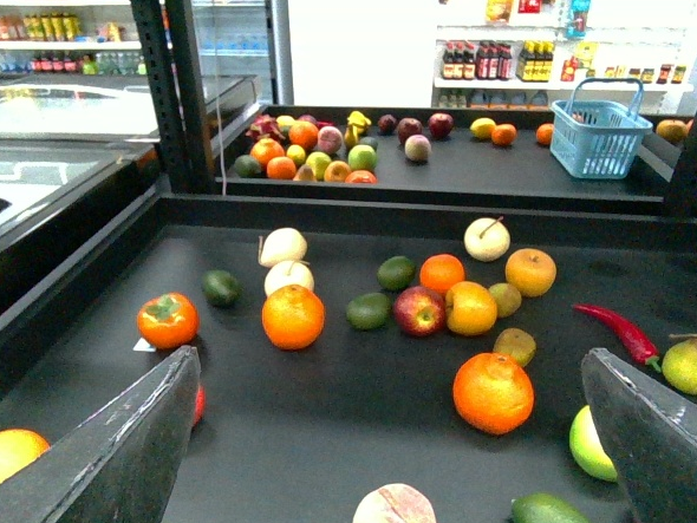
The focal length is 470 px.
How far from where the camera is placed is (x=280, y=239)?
0.910 metres

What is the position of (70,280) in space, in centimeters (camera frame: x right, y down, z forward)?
(-46.2, 3.1, 77.5)

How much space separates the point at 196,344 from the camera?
0.748 meters

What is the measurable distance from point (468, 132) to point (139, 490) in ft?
6.113

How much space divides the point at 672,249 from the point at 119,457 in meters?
1.172

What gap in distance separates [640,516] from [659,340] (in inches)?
32.00

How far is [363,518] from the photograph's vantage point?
0.452 meters

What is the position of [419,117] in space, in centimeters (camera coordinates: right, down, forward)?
(28.3, -57.2, 186.3)

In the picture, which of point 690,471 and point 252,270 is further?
point 252,270

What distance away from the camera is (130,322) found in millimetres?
791

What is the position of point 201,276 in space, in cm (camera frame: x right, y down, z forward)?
(-28.4, 3.0, 90.9)

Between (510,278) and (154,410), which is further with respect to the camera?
(510,278)

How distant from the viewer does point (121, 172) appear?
99.3 cm

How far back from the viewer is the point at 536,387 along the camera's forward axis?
0.662 m

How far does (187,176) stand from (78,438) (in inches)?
42.02

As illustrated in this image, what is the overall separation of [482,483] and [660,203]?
2.932 feet

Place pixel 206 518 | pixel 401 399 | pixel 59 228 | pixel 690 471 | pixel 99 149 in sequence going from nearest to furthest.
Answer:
pixel 690 471 → pixel 206 518 → pixel 401 399 → pixel 59 228 → pixel 99 149

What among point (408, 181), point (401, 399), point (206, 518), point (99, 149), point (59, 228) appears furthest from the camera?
point (408, 181)

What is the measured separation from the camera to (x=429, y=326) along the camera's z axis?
2.397 feet

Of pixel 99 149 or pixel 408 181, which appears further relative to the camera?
pixel 408 181

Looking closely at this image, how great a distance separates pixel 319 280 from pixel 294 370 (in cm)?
23.7

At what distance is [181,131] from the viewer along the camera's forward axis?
1.017 meters

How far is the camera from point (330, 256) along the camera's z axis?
0.969 metres
